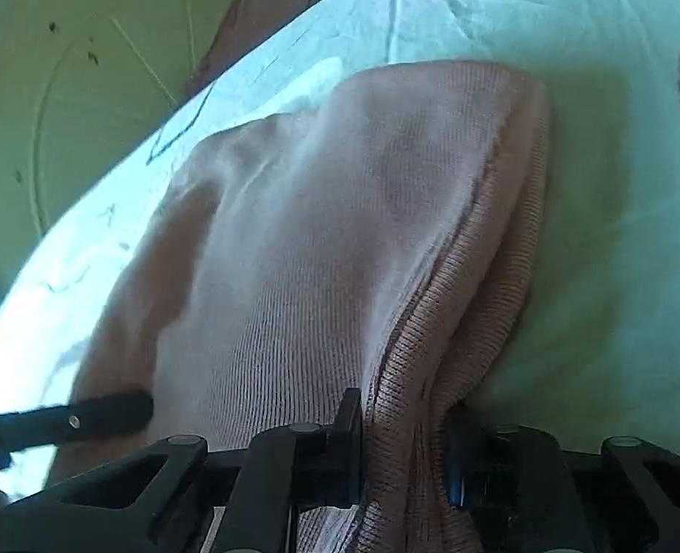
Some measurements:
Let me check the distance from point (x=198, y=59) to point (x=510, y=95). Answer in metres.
Around 1.780 m.
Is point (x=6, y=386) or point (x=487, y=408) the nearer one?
Point (x=487, y=408).
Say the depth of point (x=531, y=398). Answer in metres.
Around 0.150 m.
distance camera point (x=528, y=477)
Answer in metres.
Around 0.076 m.
